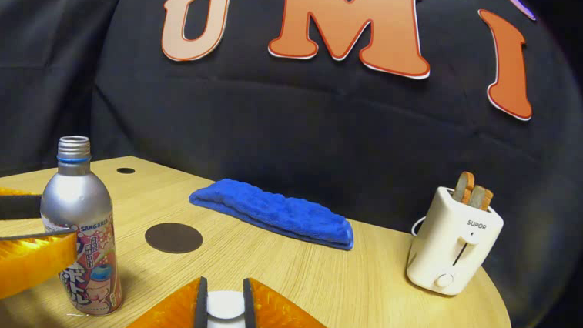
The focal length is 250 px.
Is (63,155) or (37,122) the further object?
(37,122)

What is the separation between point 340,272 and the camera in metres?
0.371

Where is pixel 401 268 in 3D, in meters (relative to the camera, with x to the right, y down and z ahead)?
(0.230, 0.217, 0.406)

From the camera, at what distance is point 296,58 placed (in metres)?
0.550

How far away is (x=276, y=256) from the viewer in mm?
391

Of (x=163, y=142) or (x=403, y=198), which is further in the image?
(x=163, y=142)

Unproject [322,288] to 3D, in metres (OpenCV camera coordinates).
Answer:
(0.058, 0.204, 0.321)

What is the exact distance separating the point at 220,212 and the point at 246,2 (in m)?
0.647

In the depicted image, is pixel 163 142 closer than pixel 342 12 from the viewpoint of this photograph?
No

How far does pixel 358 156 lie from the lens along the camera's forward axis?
1.824 feet

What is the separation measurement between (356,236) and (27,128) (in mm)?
1057

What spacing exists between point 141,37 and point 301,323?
1.021m

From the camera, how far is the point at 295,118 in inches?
23.13

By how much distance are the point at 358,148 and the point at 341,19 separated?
0.343 meters

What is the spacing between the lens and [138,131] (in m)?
0.768

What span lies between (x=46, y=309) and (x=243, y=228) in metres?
0.390

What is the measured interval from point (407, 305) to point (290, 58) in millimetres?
615

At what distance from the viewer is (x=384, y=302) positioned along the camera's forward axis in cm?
29.8

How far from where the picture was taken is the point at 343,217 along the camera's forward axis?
21.48 inches

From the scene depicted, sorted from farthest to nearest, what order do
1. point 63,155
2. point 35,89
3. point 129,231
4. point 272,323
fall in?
point 35,89
point 129,231
point 63,155
point 272,323

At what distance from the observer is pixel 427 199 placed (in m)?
0.519

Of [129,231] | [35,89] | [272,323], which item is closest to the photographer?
[272,323]

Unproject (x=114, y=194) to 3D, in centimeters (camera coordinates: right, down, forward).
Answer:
(-40.6, 8.0, 45.8)
